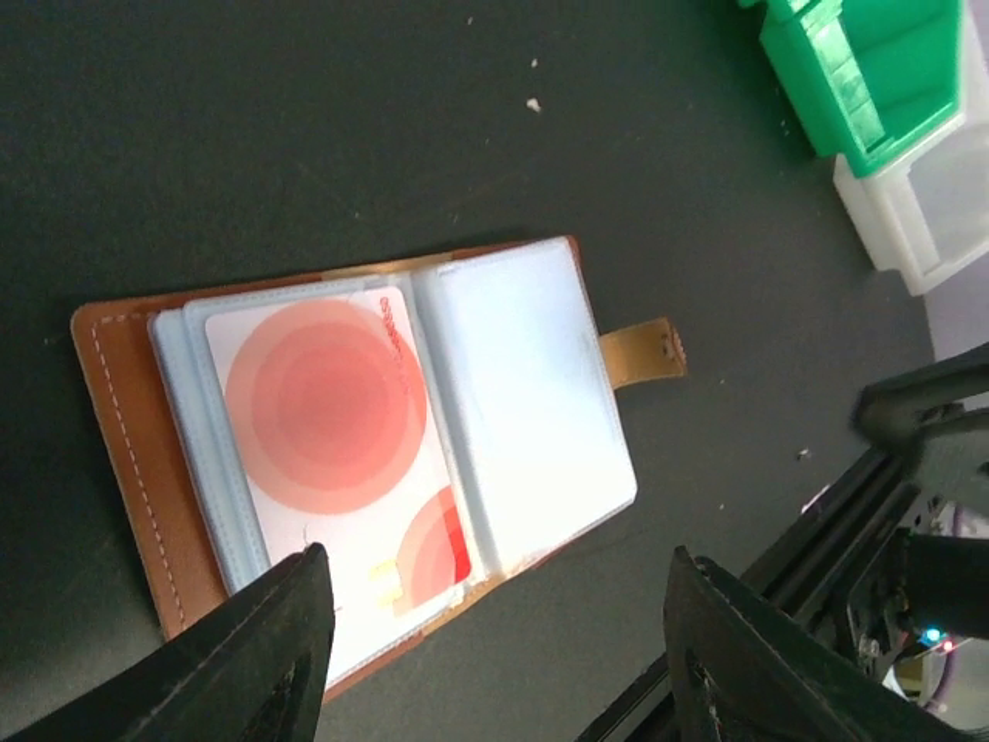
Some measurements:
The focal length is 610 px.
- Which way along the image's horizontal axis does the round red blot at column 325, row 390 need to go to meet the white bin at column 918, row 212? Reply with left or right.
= right
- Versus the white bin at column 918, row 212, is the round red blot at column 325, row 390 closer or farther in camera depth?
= closer
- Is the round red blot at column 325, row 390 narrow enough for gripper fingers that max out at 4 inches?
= Yes.
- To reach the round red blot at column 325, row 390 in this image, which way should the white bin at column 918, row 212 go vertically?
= down
